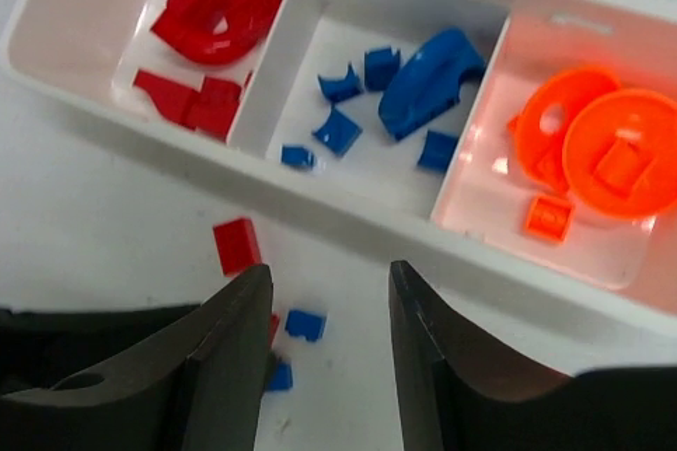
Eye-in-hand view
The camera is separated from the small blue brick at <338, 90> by twenty-four centimetres.
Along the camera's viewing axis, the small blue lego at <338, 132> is twenty-four centimetres out.
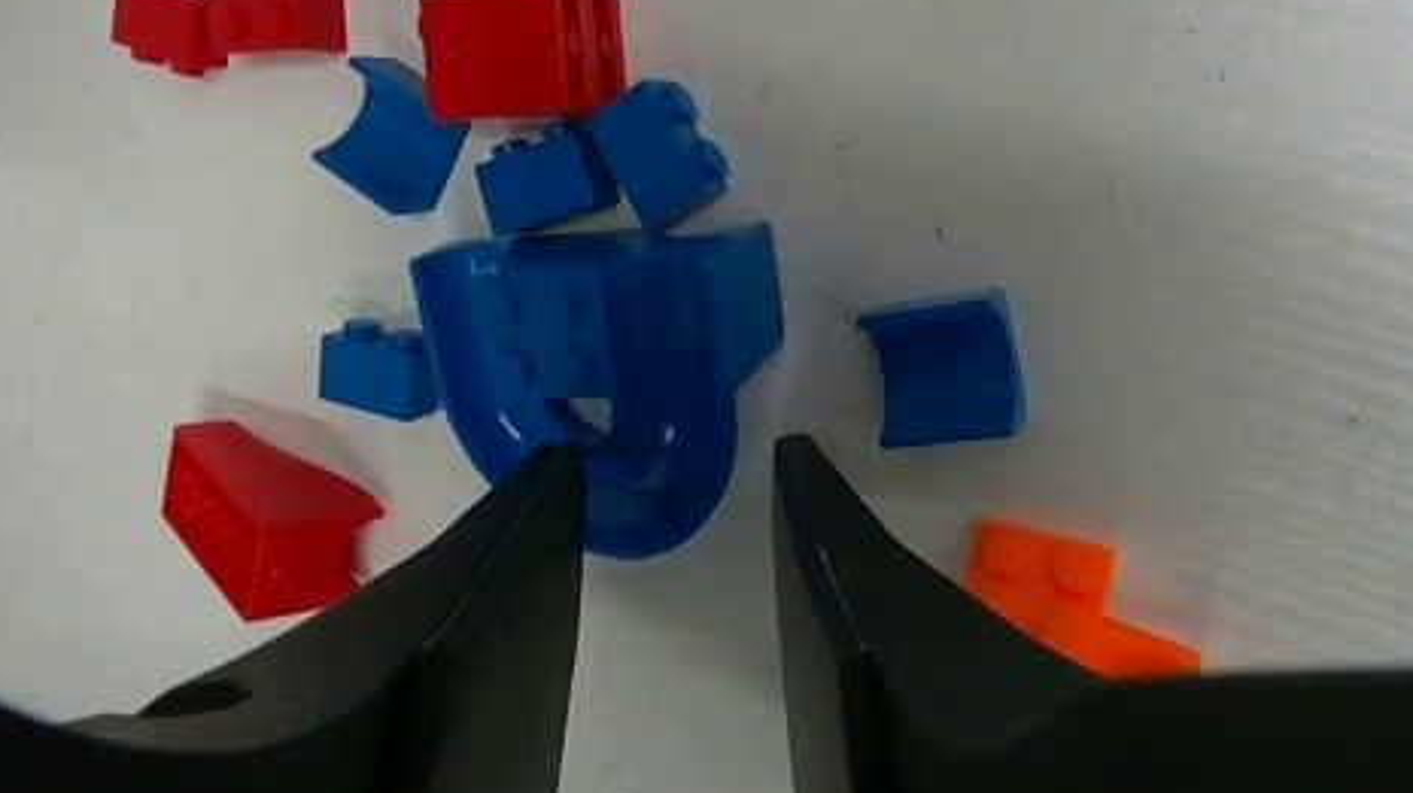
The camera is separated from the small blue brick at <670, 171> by fifteen centimetres.
